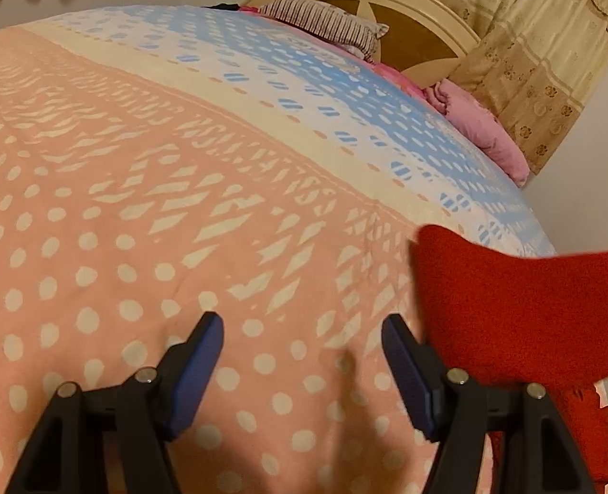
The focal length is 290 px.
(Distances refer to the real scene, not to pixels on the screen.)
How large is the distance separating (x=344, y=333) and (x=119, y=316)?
10.4 centimetres

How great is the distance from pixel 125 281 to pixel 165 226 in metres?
0.038

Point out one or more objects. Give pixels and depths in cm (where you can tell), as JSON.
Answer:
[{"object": "pink blanket", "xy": [484, 127], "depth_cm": 100.0}, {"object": "striped pillow", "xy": [326, 19], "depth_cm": 106.5}, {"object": "bed", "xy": [117, 203], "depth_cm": 12.7}, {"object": "red garment", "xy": [546, 308]}]

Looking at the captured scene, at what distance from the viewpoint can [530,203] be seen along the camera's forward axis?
1.561 metres

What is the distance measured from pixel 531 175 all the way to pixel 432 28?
110.7 cm

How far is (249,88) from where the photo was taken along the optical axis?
288mm

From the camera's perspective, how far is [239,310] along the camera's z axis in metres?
0.126

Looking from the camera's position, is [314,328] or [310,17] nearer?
[314,328]

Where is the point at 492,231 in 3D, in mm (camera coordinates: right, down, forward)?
(275, -22, 363)

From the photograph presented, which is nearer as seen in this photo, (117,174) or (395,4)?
(117,174)

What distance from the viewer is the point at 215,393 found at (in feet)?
0.310

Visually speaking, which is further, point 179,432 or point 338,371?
point 338,371

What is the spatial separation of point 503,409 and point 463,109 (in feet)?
4.257

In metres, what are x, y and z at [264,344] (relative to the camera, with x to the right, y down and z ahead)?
(-0.017, 0.042, 0.120)

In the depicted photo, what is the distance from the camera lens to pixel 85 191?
120 millimetres

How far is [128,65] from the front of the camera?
8.83 inches

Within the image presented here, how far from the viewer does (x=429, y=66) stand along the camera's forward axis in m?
1.281

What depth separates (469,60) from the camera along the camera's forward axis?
1.162 meters
